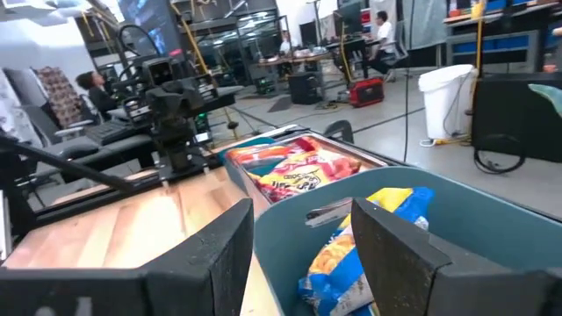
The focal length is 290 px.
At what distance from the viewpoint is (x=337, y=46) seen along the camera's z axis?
4058 mm

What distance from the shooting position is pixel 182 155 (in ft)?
2.408

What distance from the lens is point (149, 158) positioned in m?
1.043

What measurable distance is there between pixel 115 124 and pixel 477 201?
53.36 inches

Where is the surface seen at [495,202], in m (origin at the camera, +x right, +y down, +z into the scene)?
(0.169, 0.033, 0.218)

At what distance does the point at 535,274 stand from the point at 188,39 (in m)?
1.197

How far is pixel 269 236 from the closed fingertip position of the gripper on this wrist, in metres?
0.176

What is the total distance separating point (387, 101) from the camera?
401.6cm

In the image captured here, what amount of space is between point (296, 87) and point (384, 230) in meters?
4.818

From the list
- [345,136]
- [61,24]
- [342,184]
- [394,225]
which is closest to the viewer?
[394,225]

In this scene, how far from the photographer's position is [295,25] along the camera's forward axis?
491.6 cm

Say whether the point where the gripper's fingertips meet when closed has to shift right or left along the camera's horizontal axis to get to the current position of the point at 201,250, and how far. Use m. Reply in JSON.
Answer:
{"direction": "left", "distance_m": 0.028}

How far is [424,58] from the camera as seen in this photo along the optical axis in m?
4.508

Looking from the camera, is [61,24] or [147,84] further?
[61,24]

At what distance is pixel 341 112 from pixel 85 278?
4.088 m

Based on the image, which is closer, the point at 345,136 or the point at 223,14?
the point at 345,136

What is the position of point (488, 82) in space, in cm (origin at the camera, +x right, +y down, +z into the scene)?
(147.6, -54.0, 197.8)

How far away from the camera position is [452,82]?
7.698 ft

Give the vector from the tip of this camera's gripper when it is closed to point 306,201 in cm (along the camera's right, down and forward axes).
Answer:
(1.9, 2.5, 18.8)

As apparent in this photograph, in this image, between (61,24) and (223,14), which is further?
(223,14)

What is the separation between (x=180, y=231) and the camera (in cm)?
51.1

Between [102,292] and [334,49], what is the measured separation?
448.1 centimetres

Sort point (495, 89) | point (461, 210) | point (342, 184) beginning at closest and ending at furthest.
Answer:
point (461, 210) < point (342, 184) < point (495, 89)

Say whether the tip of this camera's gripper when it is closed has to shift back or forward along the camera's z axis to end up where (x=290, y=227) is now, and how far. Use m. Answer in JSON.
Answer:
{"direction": "forward", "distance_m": 0.184}

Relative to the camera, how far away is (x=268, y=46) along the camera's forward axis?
16.572 feet

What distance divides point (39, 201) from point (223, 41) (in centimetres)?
473.4

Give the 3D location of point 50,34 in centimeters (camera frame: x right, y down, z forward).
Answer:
(-315.9, -172.8, 388.8)
